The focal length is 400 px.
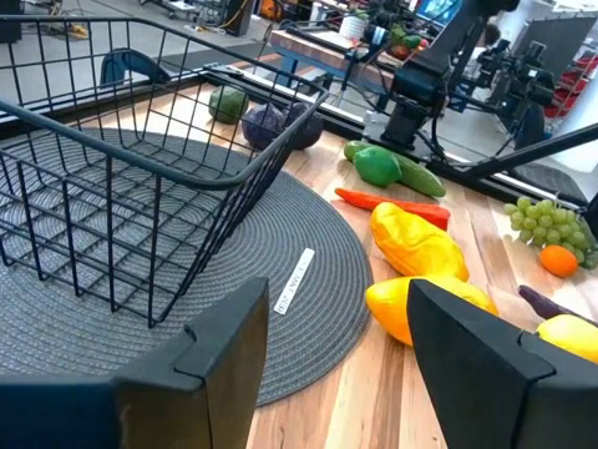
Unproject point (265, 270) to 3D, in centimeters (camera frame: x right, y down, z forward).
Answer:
(-2.7, 3.7, 33.2)

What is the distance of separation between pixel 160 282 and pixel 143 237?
0.051m

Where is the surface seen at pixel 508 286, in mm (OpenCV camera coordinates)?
(231, 68, 435)

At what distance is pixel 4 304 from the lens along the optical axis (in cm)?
23.3

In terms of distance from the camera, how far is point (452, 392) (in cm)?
8.0

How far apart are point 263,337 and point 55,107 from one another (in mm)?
457

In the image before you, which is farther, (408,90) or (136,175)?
(408,90)

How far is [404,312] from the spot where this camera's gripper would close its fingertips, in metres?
0.198

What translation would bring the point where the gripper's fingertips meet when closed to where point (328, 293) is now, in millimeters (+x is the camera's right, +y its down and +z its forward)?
(11, 36, 220)

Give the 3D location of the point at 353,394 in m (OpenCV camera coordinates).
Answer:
(0.035, 0.108, 0.254)

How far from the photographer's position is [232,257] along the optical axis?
13.03 inches

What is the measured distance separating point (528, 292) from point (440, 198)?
23.7 centimetres

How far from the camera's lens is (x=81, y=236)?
0.983 feet

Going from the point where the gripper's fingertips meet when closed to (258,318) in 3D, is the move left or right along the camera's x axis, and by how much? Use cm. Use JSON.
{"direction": "left", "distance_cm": 2.2}

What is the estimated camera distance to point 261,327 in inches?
3.62

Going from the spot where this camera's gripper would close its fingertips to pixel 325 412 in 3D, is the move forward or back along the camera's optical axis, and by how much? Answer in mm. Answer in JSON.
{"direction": "forward", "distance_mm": 129}

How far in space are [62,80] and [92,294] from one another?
264.7cm

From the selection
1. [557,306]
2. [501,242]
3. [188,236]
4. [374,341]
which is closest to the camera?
[374,341]

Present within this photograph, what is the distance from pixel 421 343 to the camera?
0.095 m

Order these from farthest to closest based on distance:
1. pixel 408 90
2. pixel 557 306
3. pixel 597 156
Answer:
pixel 597 156
pixel 408 90
pixel 557 306

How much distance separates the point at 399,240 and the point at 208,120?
347 mm

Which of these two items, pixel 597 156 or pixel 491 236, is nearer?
pixel 491 236

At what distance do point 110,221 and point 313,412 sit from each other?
0.156 meters

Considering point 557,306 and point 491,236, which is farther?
point 491,236

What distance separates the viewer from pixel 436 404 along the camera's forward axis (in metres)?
0.088

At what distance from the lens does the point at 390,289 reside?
30.3cm

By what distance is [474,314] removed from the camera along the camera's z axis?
0.265ft
